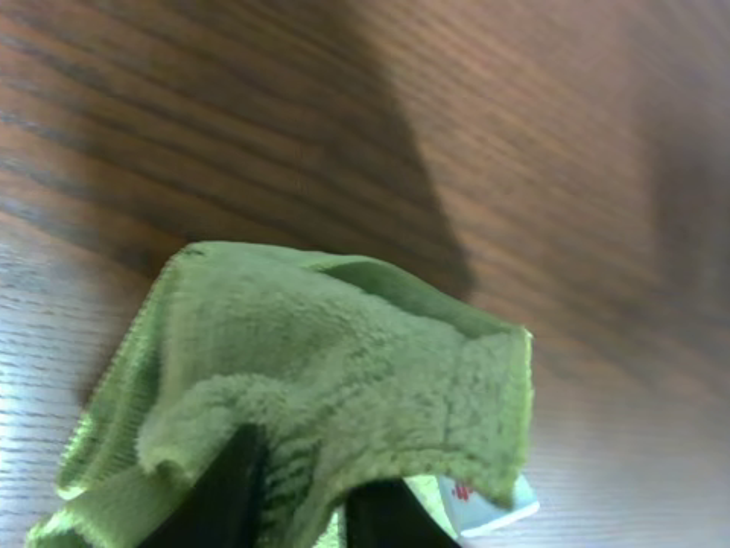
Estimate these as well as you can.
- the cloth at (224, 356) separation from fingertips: 0.039 m
